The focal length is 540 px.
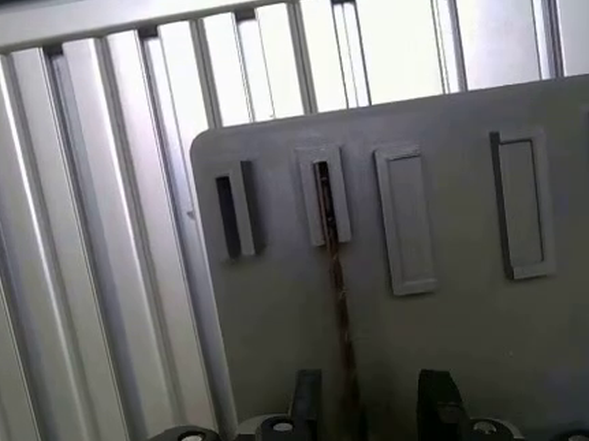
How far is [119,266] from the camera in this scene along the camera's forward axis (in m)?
0.233

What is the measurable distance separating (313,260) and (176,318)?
0.065m

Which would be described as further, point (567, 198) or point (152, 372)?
point (152, 372)

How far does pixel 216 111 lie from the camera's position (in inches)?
8.84

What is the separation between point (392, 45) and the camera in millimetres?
217

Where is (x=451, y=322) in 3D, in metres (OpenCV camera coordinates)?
(0.064, 0.042, 0.216)

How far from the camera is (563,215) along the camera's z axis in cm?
20.8

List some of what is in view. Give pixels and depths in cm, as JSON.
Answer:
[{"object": "grey tray", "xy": [545, 335], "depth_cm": 21.3}]

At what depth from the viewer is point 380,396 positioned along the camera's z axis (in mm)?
221

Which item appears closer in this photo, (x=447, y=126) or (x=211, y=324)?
(x=447, y=126)

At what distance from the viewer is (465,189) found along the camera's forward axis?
210 mm

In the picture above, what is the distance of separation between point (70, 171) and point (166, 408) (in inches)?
4.31

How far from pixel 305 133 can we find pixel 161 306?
0.095m

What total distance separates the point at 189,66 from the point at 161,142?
3.3cm

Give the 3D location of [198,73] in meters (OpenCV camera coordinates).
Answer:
(-0.038, -0.060, 0.224)

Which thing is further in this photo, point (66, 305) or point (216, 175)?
point (66, 305)

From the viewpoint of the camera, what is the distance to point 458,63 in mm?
215

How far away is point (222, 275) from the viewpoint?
0.221 meters
